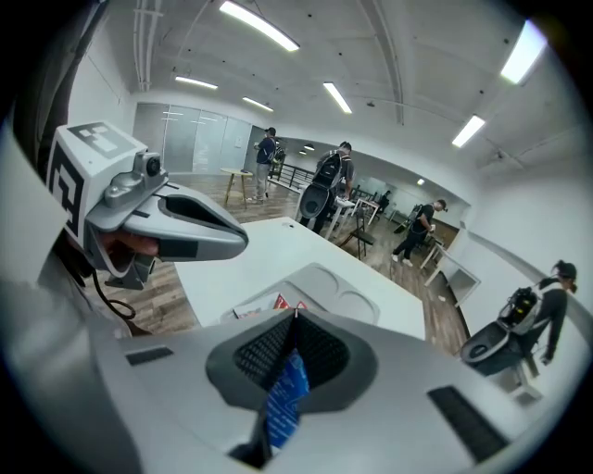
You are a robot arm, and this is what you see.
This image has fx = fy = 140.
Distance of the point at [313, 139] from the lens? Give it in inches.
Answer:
165.9 inches
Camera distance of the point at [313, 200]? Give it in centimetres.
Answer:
176.3 centimetres
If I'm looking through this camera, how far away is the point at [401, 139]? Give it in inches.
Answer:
109.3 inches
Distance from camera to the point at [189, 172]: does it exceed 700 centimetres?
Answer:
No
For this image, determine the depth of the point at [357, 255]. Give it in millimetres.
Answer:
2328 millimetres
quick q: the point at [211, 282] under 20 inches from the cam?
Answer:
Yes
